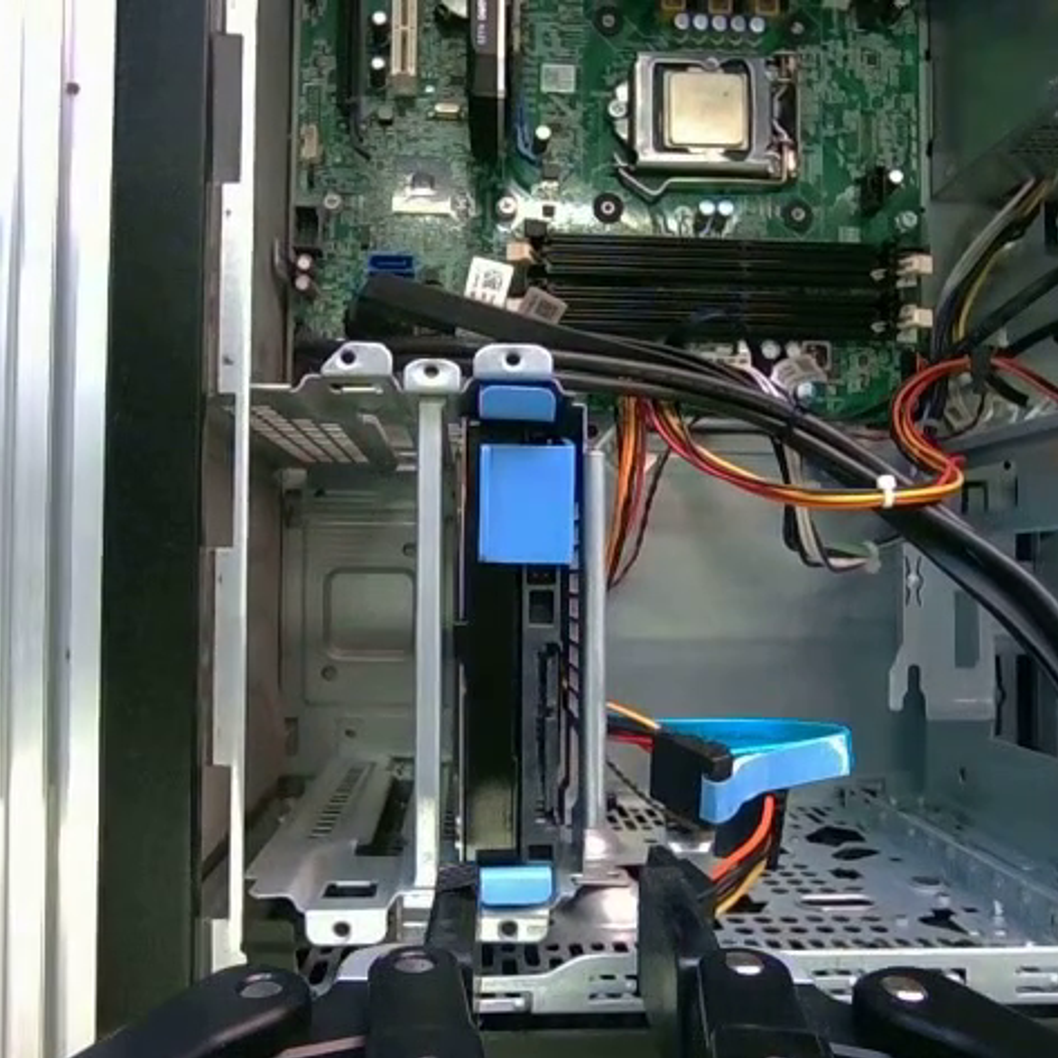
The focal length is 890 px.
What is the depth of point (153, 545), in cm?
17.4
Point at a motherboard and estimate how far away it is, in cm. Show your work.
Pixel: (653, 169)
Edges: (294, 207), (920, 207)
Size in the image = 920 − 294 = 626 px
Actual size ≈ 24.3 cm
Distance from the camera = focal length × actual size ÷ size in the image = 890 × 24.3 ÷ 626 = 34.5 cm
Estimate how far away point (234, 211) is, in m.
0.183
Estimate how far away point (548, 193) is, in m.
0.340
